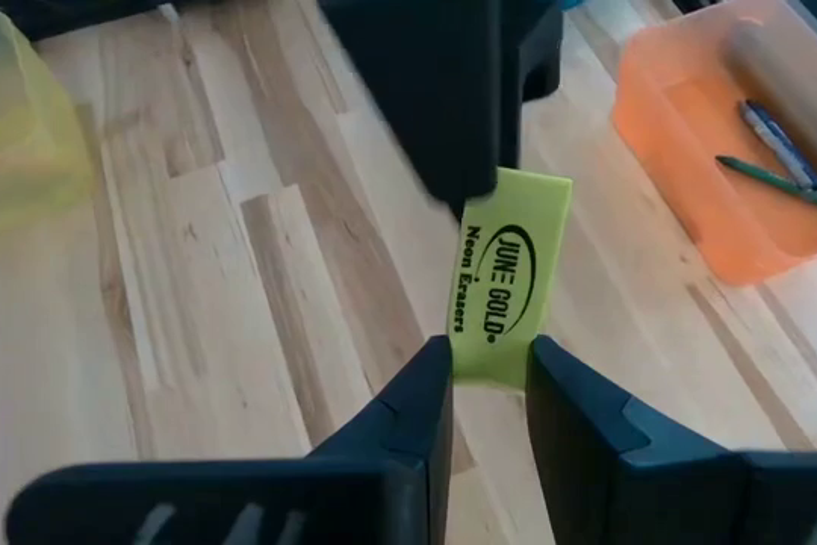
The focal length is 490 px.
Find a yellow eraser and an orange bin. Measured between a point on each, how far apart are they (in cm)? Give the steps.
Yellow eraser: pixel (513, 221), depth ≈ 10.2 cm
Orange bin: pixel (742, 52), depth ≈ 38.2 cm
Difference in the image plane ≈ 27.1 cm
Depth difference = 38.2 − 10.2 = 28.0 cm
Straight-line distance = √(difference in the image plane² + depth difference²) = √(27.1² + 28.0²) = 39.0 cm
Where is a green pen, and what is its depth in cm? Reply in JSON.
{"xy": [816, 197], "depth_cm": 35.3}
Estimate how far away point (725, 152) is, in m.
0.375
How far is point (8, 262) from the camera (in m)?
0.338
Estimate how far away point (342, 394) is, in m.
0.307
